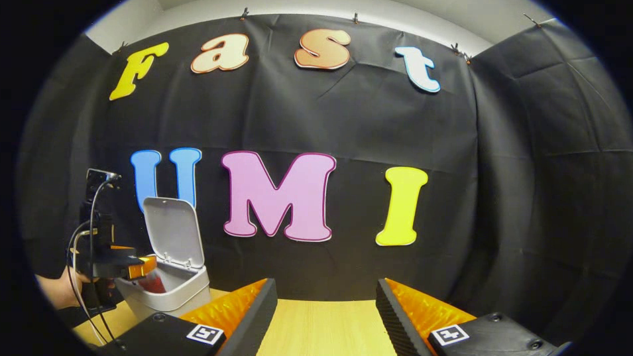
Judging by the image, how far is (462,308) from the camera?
0.564 meters

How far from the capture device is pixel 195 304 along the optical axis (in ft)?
1.077

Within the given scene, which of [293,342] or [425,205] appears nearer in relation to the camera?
[293,342]

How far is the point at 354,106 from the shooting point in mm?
651

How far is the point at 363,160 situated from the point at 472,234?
1.967ft

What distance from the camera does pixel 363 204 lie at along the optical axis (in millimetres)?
635

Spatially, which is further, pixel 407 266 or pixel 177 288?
pixel 407 266

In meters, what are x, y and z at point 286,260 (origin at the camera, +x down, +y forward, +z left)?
(0.306, 0.644, 0.100)

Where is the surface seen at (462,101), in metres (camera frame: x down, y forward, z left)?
(-0.398, 0.707, -0.634)

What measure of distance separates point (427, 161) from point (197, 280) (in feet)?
2.577

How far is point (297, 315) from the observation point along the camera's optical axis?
23.06 inches

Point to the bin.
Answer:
(173,288)

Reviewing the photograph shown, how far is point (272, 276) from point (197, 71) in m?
0.909

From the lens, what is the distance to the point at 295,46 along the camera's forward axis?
2.202ft

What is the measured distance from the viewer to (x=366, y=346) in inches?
16.29

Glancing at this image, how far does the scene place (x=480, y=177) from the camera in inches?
26.65

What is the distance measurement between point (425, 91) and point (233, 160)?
75.6cm

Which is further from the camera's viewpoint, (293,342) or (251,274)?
(251,274)
